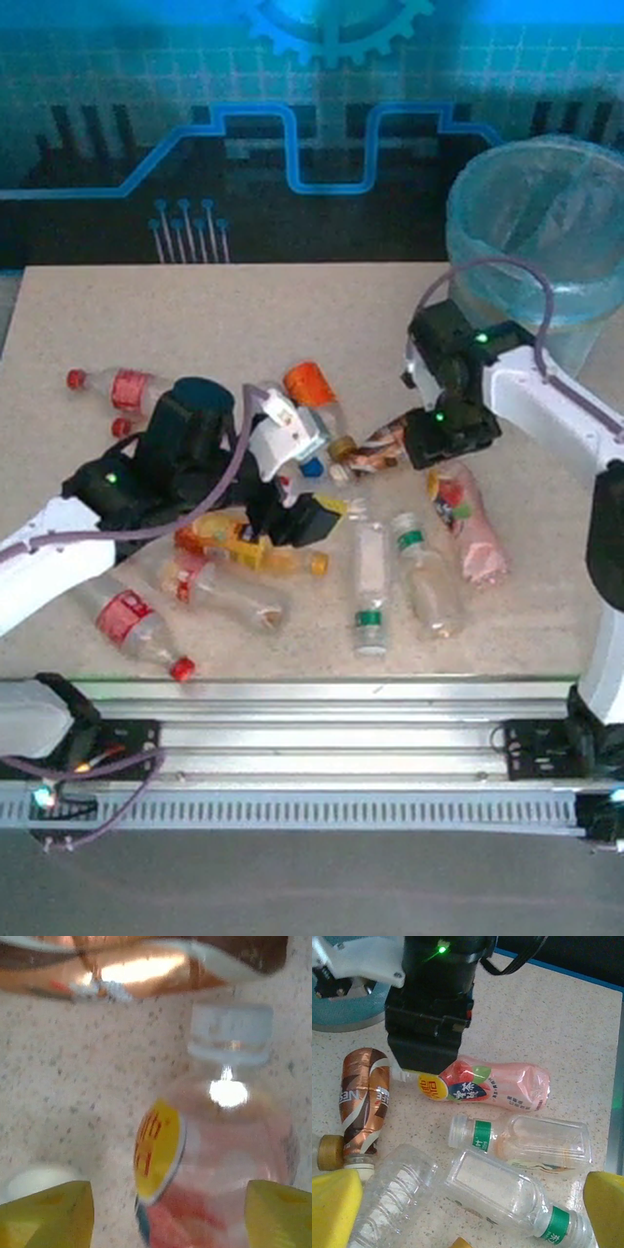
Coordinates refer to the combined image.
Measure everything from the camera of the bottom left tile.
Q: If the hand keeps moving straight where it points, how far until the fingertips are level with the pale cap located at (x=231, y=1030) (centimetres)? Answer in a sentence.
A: The axial distance from the jaws to the pale cap located at (x=231, y=1030) is 4.8 centimetres.
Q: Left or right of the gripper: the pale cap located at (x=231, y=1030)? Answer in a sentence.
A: The side of the gripper that the pale cap located at (x=231, y=1030) is on is the right.
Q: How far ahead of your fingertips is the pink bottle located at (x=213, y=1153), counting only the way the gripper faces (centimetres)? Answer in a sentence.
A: For the fingertips to be even with the pink bottle located at (x=213, y=1153), the arm must advance 2.9 centimetres.
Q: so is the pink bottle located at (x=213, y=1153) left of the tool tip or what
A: no
